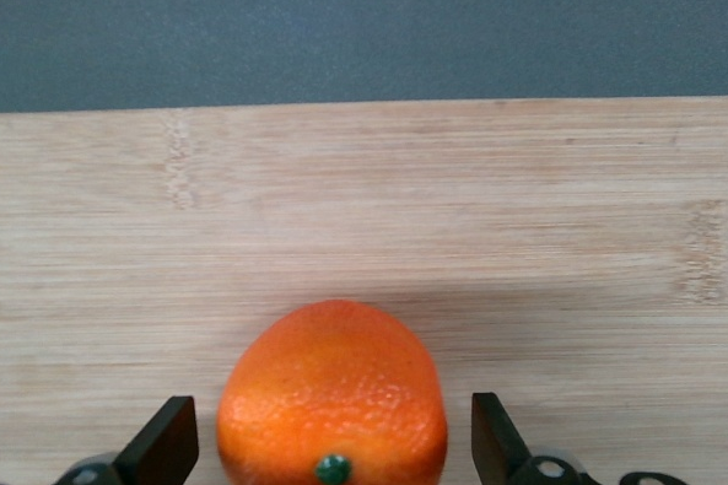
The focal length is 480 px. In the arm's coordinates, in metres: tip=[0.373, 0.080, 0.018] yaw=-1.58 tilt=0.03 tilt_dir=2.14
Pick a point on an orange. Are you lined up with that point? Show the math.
Orange: at (333, 421)
Where the gripper would land: (335, 425)
Gap right in the image ≈ 0.004 m
Gap up in the image ≈ 0.023 m
Image right, in the arm's axes = (cos(yaw), sin(yaw)) = (cos(-1.58), sin(-1.58)) = (-0.009, -1.000)
Image up, in the arm's axes = (-sin(yaw), cos(yaw)) = (1.000, -0.009)
Move = gap right · image right + gap up · image up = 0.004 · (-0.009, -1.000) + 0.023 · (1.000, -0.009) = (0.023, -0.004) m
New position = tip + move = (0.373, 0.080) + (0.023, -0.004) = (0.396, 0.076) m
Distance to move = √(0.023² + (-0.004)²) = 0.023 m
Lined up (within 0.02 m)? 0.023 ≥ 0.02, so no
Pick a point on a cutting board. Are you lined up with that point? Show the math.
Cutting board: at (562, 243)
Where the gripper would land: (335, 425)
Gap right in the image ≈ 0.079 m
Gap up in the image ≈ 0.061 m
Image right, in the arm's axes = (cos(yaw), sin(yaw)) = (cos(-1.58), sin(-1.58)) = (-0.009, -1.000)
Image up, in the arm's axes = (-sin(yaw), cos(yaw)) = (1.000, -0.009)
Move = gap right · image right + gap up · image up = 0.079 · (-0.009, -1.000) + 0.061 · (1.000, -0.009) = (0.060, -0.080) m
New position = tip + move = (0.373, 0.080) + (0.060, -0.080) = (0.433, 0.000) m
Distance to move = √(0.060² + (-0.080)²) = 0.100 m
Lined up (within 0.02 m)? 0.100 ≥ 0.02, so no
